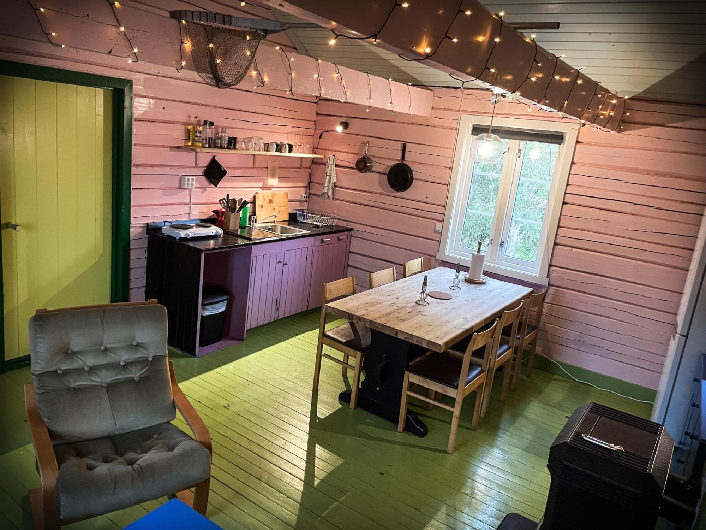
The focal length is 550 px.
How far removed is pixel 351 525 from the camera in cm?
272

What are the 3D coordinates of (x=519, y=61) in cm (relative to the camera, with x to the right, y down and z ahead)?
(84, -103, 275)

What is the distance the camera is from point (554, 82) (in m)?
3.18

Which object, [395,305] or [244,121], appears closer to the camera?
[395,305]

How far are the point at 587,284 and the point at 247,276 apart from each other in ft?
9.67

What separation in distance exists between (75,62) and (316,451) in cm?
303

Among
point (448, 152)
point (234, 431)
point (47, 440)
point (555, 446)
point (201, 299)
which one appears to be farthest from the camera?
point (448, 152)

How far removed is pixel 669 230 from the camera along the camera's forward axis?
4.37m

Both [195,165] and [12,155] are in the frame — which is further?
[195,165]

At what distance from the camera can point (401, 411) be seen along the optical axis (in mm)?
3658

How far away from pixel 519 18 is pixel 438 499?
119 inches

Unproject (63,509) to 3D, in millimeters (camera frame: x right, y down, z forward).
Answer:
(-1126, 950, 2127)

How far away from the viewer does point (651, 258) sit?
4453 millimetres

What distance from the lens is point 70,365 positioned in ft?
8.64

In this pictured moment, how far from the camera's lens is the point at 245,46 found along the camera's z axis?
289cm

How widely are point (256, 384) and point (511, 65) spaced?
9.13ft

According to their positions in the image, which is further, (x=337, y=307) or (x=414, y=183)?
(x=414, y=183)

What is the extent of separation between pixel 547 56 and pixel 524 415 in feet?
8.42

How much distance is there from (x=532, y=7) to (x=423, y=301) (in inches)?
80.2

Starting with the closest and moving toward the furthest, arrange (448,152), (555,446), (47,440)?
(555,446) → (47,440) → (448,152)

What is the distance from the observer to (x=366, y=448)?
11.3 feet

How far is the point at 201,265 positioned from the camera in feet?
13.9

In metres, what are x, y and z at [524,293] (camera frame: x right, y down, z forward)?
(1.40, 0.24, 4.47)
